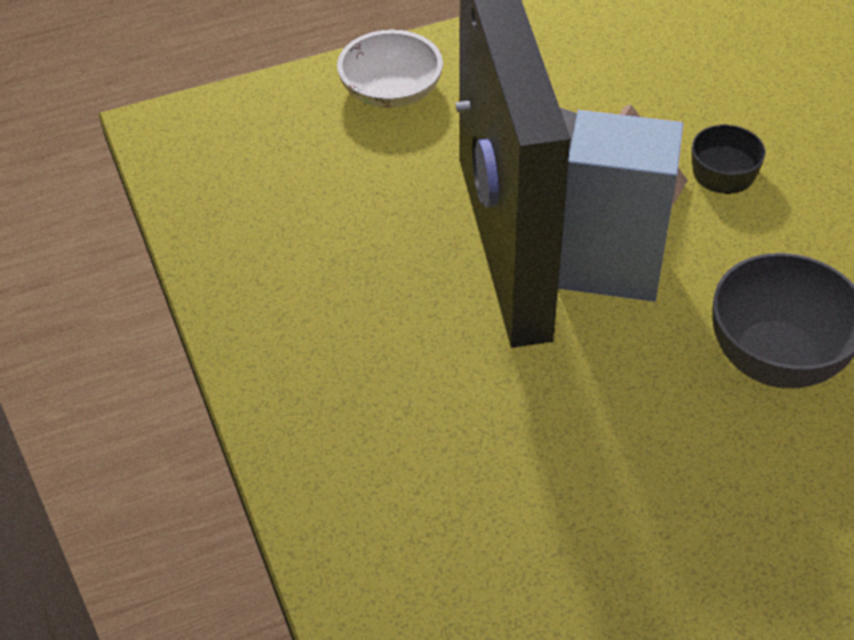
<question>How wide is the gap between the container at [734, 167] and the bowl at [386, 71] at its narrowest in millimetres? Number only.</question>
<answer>214</answer>
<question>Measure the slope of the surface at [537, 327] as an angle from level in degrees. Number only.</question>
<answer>90</answer>
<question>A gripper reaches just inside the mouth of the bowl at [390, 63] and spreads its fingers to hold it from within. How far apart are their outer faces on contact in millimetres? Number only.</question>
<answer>79</answer>
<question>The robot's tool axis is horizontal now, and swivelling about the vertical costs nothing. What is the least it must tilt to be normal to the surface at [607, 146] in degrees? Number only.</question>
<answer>90</answer>
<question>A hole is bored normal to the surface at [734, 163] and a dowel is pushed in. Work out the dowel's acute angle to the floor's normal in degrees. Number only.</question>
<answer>0</answer>
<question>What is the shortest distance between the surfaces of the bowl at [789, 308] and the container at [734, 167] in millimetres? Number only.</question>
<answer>105</answer>
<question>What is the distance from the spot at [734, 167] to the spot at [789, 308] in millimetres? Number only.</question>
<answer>151</answer>
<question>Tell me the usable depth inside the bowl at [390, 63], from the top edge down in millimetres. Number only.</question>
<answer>24</answer>
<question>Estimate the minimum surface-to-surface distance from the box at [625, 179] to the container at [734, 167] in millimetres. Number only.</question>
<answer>74</answer>
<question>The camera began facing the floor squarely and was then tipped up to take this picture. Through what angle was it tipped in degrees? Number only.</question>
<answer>40</answer>
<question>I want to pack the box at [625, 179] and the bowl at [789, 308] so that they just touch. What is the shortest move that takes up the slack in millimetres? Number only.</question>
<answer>42</answer>
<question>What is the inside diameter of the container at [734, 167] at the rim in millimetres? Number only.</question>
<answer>54</answer>
